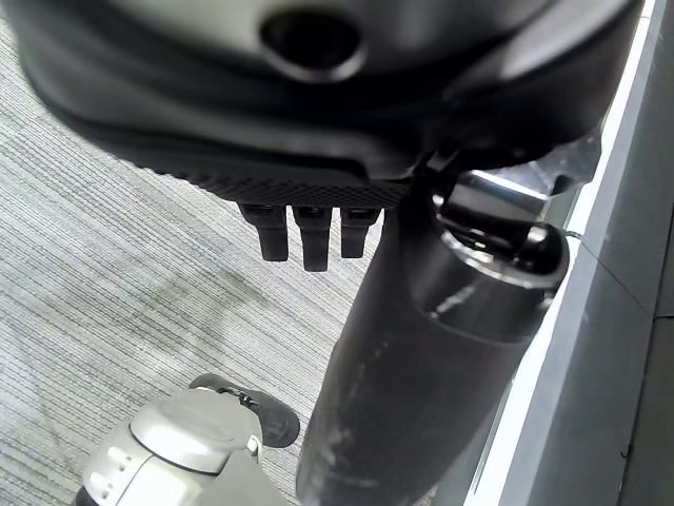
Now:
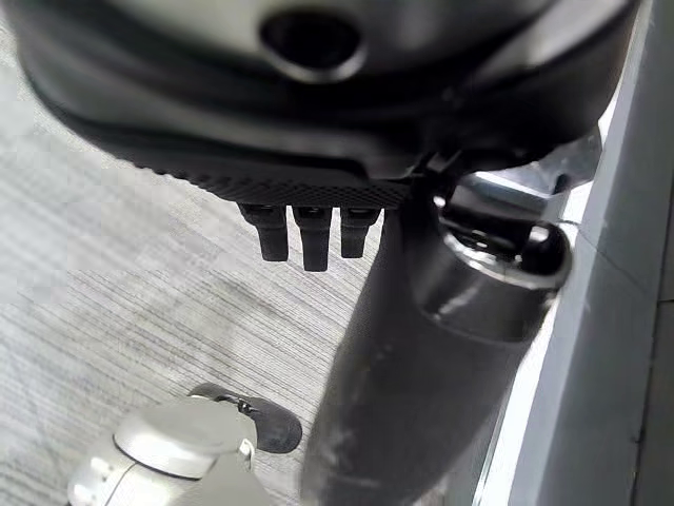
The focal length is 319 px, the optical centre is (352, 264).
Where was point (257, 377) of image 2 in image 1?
[259, 371]
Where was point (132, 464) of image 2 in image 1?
[149, 456]
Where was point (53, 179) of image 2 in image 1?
[65, 164]
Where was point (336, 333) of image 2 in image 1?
[337, 331]
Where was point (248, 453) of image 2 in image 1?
[254, 449]
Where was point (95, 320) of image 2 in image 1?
[102, 307]
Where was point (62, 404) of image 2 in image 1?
[65, 387]
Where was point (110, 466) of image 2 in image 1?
[127, 456]
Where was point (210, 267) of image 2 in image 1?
[217, 259]
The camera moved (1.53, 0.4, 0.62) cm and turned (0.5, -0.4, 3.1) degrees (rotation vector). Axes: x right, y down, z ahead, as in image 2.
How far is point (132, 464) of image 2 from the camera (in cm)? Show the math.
Match in image 1: (149, 456)
Lens distortion: small
Corrected for the turn = (149, 456) rotated by (-0.5, 0.4, -3.1) degrees = (162, 470)
Disparity in x = 162 - 132 = 30 px
Pixels from centre = 162 - 352 = -190 px
Depth = (focal length × move right - pixels from centre × move ahead) / disparity = (319 × 1.53 - (-190) × 0.62) / 30 = (488.07 - (-117.8)) / 30 = 605.87 / 30 = 20.2 cm
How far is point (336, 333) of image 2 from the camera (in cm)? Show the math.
Match in image 1: (337, 331)
Lens distortion: small
Corrected for the turn = (337, 331) rotated by (-0.5, 0.4, -3.1) degrees = (343, 335)
Disparity in x = 343 - 336 = 7 px, too small to triangulate
Depth ≈ 63.8 cm
